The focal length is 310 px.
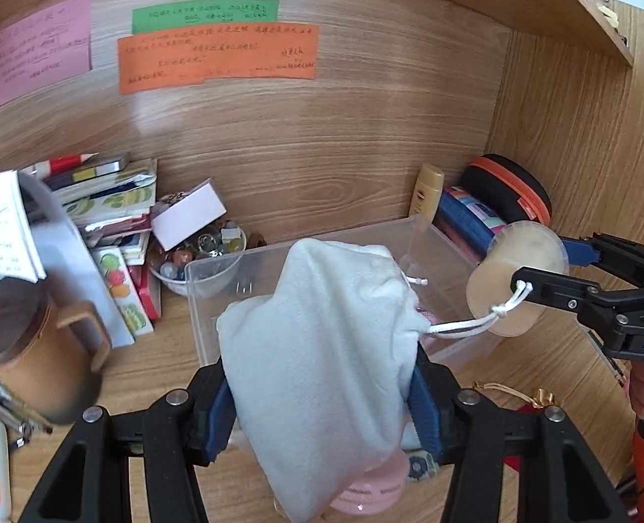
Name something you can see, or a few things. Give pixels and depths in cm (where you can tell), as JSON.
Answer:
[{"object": "white pouch", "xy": [325, 362], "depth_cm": 8.3}, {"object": "orange-trimmed case", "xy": [509, 189], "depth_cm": 35.7}, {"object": "clear bin", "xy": [234, 280]}, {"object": "jar", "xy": [498, 288], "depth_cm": 16.0}, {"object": "brown mug", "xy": [34, 346]}, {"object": "tabletop", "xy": [164, 356], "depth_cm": 25.5}]

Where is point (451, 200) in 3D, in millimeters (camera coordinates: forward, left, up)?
(410, -188, 88)

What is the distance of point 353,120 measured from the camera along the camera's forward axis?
34.7 cm

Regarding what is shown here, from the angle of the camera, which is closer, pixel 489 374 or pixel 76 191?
pixel 76 191

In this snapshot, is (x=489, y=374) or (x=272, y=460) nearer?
(x=272, y=460)

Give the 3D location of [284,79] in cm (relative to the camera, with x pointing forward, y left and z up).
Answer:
(28.4, 4.0, 19.4)

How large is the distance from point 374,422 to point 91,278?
0.780 feet

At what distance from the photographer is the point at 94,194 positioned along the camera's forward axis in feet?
0.673

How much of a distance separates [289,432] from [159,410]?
0.036 m

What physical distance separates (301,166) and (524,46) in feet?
1.313

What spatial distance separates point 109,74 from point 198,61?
9.2 cm

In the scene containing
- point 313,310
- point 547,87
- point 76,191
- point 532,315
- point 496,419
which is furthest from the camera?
point 547,87

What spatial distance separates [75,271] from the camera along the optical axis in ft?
0.614

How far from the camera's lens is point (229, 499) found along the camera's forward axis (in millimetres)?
165

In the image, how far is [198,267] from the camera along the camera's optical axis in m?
0.255

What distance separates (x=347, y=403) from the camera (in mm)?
81

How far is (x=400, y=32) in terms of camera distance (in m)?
0.285

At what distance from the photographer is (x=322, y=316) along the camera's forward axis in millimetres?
89
